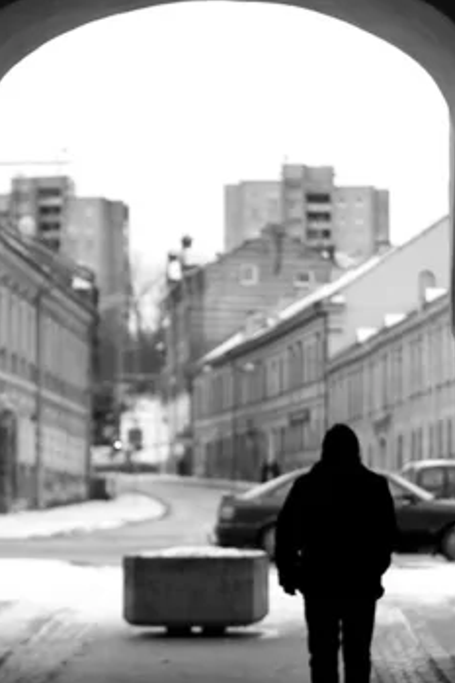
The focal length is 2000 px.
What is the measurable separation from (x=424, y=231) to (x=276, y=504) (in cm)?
4396

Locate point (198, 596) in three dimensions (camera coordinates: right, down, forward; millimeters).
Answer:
(-242, 2102, 16419)

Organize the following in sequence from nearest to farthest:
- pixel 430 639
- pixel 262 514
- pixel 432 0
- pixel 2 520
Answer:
pixel 432 0 < pixel 430 639 < pixel 262 514 < pixel 2 520

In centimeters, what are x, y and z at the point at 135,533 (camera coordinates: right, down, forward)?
(-188, 393, 4076)

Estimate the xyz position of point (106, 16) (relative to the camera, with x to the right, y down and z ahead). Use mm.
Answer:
(-834, -2238, 13892)

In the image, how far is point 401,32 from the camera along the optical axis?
13.6 m

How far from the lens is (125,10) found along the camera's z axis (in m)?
13.8

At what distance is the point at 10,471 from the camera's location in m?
50.8

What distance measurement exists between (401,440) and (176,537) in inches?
951

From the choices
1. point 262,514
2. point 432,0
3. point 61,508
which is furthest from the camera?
point 61,508

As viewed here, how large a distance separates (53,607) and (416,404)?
1576 inches

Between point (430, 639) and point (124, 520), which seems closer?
point (430, 639)

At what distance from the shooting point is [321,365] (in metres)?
74.0

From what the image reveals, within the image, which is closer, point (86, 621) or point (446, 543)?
point (86, 621)

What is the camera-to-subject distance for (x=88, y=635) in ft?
54.0

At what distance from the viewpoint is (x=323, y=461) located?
1012cm

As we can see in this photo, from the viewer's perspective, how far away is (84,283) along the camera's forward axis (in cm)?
6953

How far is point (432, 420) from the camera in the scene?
5638 centimetres

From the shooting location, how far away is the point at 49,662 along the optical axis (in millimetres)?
13961

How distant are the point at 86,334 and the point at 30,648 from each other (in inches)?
2075

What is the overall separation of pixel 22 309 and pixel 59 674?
1589 inches

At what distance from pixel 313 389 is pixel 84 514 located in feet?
78.9

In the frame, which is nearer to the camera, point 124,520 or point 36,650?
point 36,650
